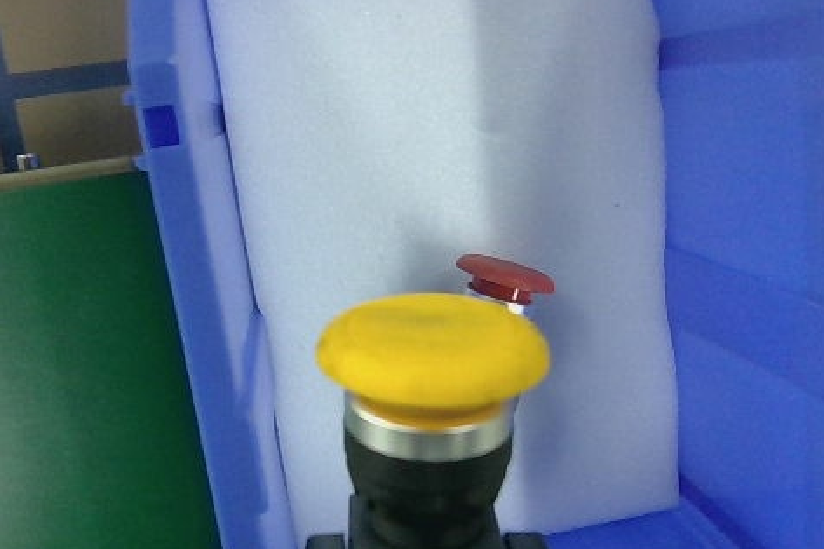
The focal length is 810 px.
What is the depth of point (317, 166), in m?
0.317
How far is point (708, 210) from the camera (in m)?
0.308
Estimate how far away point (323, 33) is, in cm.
30.8
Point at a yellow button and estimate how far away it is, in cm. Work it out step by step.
Pixel: (443, 352)
Edge pixels: (317, 355), (547, 350)
Apparent size = sqrt((547 - 317)^2 + (355 - 350)^2) = 230 px
Physical size: about 4.1 cm
Depth = focal length * physical size / apparent size = 810 * 4.1 / 230 = 14.4 cm
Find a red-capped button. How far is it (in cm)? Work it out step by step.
Pixel: (506, 281)
Edge pixels: (462, 270), (551, 292)
Apparent size = sqrt((551 - 462)^2 + (292 - 270)^2) = 92 px
Physical size: about 3.5 cm
Depth = focal length * physical size / apparent size = 810 * 3.5 / 92 = 30.8 cm
